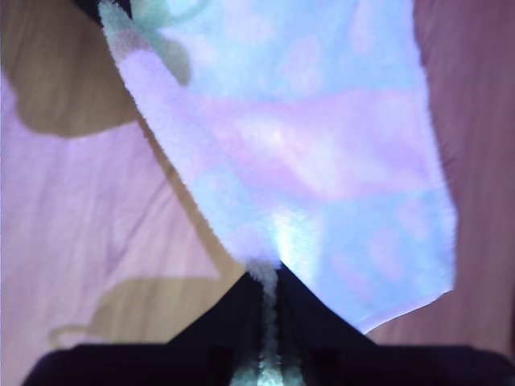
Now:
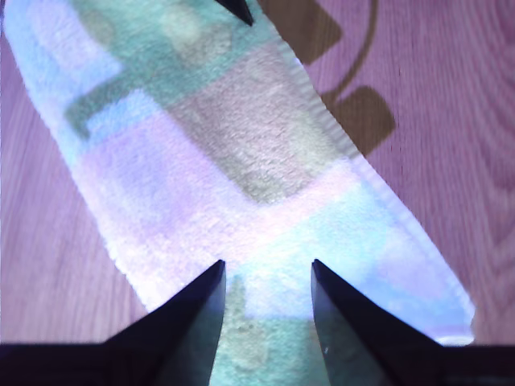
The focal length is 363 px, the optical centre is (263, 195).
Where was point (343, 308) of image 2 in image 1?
on the gripper
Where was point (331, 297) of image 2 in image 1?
on the gripper
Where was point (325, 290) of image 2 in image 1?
on the gripper
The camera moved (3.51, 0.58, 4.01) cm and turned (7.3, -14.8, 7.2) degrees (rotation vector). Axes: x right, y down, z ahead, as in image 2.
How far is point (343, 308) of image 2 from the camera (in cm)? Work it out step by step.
Same point in image 1: it moves with the camera, so can't triangulate
Depth by eye ~ 9.4 cm
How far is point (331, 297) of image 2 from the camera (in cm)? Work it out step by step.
Same point in image 1: it moves with the camera, so can't triangulate
Depth by eye ~ 10.2 cm
